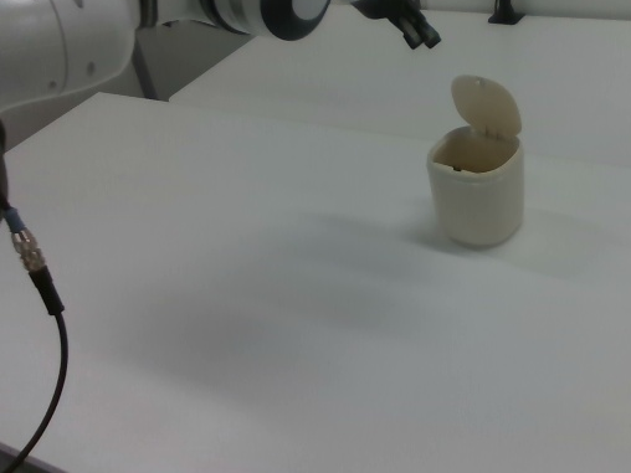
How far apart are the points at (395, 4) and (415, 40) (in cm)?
5.3
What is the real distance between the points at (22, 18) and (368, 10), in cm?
42.7
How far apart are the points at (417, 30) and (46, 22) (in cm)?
47.4
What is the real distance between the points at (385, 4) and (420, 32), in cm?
6.1
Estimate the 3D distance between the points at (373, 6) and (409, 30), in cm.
6.0
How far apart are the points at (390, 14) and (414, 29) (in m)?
0.037
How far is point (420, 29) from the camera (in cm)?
93.9
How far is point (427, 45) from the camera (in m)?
1.015
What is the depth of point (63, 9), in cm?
57.8
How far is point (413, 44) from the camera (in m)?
0.932
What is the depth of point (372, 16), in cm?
91.7
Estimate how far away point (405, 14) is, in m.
0.920
